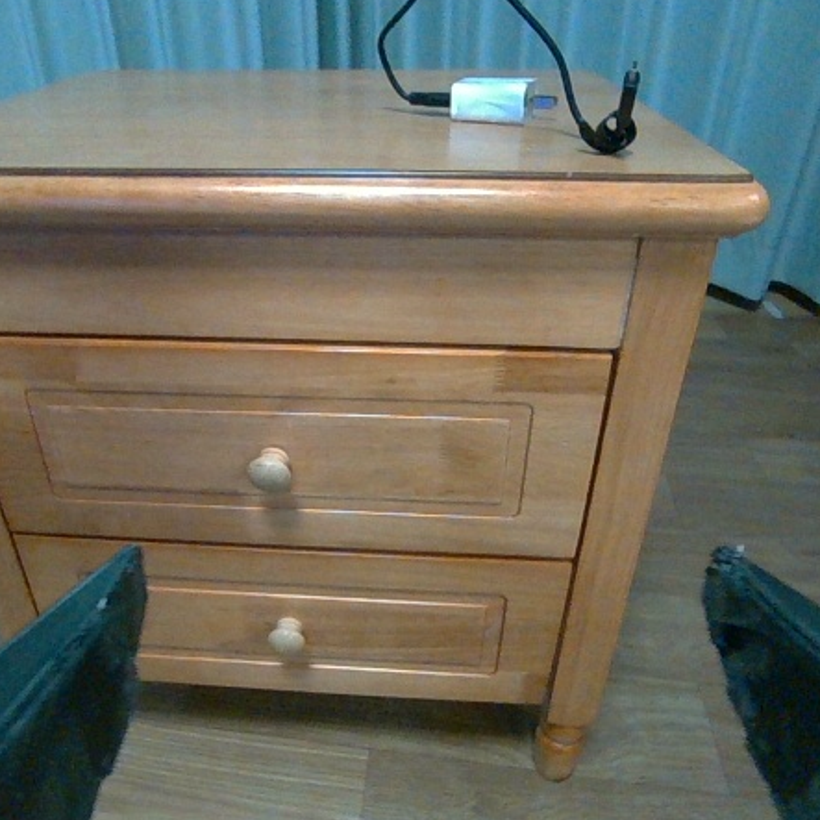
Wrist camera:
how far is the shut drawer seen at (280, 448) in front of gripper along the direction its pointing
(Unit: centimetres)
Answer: 29 cm forward.
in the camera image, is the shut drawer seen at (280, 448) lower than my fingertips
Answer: No.
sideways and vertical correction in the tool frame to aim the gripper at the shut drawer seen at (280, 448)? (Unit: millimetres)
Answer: Move the gripper 51 mm left and 174 mm down.
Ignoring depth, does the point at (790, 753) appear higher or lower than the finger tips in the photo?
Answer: In the photo, the point at (790, 753) appears lower than the finger tips.
